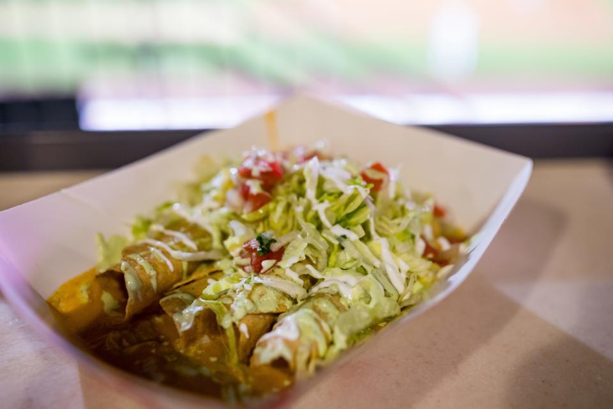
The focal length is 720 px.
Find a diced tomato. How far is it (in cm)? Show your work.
Location: (264, 172)
Endpoints: (239, 167), (282, 176)
Size in the image = √((282 − 239)² + (176 − 167)²) = 44 px
True size ≈ 1.6 cm
Depth = focal length × true size / size in the image = 720 × 1.6 / 44 = 26.2 cm
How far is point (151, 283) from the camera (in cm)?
23.6
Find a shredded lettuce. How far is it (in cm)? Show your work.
Location: (109, 251)
Endpoints: (99, 271), (116, 235)
Size in the image = √((116 − 99)² + (271 − 235)²) = 40 px
True size ≈ 1.4 cm
Depth = focal length × true size / size in the image = 720 × 1.4 / 40 = 25.2 cm
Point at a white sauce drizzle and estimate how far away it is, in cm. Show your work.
Location: (391, 266)
Endpoints: (380, 238), (401, 292)
Size in the image = √((401 − 380)² + (292 − 238)²) = 58 px
True size ≈ 1.9 cm
Depth = focal length × true size / size in the image = 720 × 1.9 / 58 = 23.6 cm
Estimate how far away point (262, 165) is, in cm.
25.7
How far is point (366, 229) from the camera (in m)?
0.242
